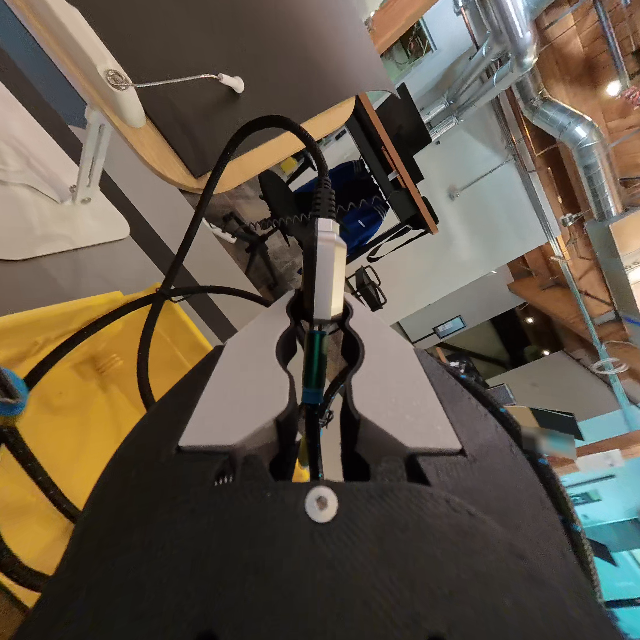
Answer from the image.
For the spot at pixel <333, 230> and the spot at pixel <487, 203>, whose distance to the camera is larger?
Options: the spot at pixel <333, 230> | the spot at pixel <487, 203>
the spot at pixel <487, 203>

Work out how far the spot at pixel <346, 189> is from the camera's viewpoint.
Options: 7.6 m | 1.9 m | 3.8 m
1.9 m

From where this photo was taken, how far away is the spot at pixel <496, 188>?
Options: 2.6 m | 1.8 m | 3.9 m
3.9 m

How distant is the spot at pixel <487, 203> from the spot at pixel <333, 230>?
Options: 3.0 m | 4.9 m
4.9 m

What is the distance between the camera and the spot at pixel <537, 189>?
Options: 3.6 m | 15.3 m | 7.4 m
3.6 m

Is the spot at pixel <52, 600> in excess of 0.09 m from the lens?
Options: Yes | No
No

